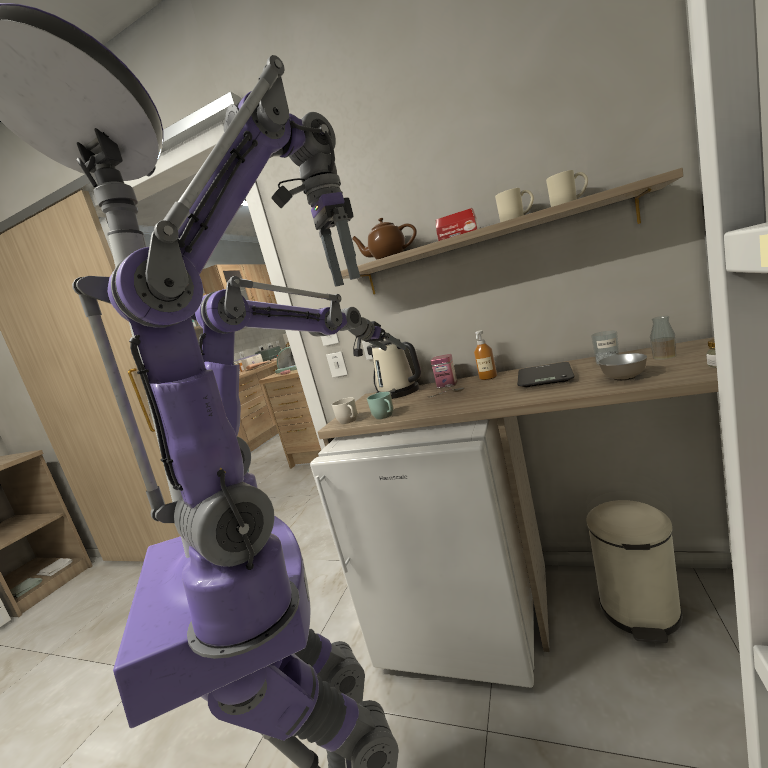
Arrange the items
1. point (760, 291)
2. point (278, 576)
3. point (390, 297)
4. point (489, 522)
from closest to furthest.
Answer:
1. point (760, 291)
2. point (278, 576)
3. point (489, 522)
4. point (390, 297)

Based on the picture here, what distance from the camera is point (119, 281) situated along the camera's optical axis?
476mm

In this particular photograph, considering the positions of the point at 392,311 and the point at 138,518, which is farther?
the point at 138,518

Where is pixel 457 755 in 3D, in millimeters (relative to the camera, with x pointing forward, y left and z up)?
(1122, -208, -1053)

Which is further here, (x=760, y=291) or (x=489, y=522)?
(x=489, y=522)

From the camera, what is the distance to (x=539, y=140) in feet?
4.353

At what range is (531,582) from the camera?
51.11 inches

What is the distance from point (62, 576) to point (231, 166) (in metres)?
3.237

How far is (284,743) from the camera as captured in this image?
75.5 centimetres

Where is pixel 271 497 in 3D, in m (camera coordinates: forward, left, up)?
(3.172, 0.901, -0.909)

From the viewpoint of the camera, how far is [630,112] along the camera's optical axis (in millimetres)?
1229

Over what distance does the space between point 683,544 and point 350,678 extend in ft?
4.466

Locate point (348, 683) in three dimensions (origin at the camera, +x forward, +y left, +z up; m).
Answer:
(0.976, 0.087, -0.738)

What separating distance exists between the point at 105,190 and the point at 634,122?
145.4cm

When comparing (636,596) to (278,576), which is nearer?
(278,576)

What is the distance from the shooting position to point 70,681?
1.772 meters

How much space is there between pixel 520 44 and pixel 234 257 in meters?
4.993

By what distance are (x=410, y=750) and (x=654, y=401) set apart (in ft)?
4.526

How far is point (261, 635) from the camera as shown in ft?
1.872

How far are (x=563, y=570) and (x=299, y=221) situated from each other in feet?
6.105

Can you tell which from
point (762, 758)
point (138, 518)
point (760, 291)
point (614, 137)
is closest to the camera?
point (760, 291)

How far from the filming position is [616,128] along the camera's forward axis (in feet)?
4.106

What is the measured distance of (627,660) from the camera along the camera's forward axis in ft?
4.130
